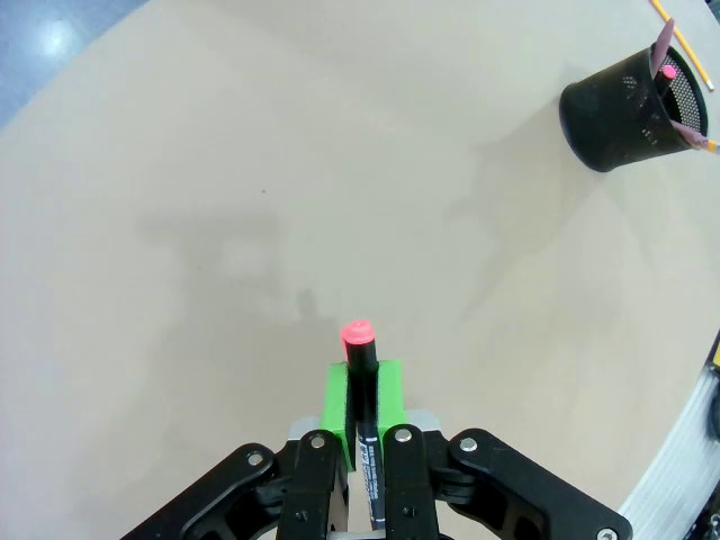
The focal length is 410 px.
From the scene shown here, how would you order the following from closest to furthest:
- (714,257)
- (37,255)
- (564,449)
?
(37,255) → (564,449) → (714,257)

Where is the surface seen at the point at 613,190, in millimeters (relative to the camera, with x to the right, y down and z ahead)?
(196, -69, 274)

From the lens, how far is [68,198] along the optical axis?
0.19m

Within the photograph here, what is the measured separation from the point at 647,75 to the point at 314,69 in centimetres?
21.3

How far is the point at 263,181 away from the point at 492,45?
0.18m

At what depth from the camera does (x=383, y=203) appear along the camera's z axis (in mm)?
231

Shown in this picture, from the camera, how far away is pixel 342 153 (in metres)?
0.22

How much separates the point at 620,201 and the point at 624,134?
0.06m

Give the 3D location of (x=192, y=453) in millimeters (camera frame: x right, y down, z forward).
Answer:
(-100, 103, 212)

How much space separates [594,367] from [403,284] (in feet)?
0.57

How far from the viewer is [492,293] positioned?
0.25 m

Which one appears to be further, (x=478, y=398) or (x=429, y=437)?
(x=478, y=398)

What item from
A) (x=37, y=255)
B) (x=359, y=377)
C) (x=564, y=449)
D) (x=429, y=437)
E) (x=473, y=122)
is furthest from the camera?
(x=564, y=449)

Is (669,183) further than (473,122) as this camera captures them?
Yes

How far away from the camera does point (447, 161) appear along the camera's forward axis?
9.39 inches

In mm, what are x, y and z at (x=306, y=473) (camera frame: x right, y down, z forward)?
(-14, 48, 94)

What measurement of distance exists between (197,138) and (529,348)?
0.25 metres

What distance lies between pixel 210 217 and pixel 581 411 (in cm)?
29.5

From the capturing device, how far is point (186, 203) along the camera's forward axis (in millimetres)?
205

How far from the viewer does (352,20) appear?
0.719 ft

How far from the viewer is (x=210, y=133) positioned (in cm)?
20.5

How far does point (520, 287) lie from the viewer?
0.26 m

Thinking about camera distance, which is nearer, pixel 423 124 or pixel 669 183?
pixel 423 124
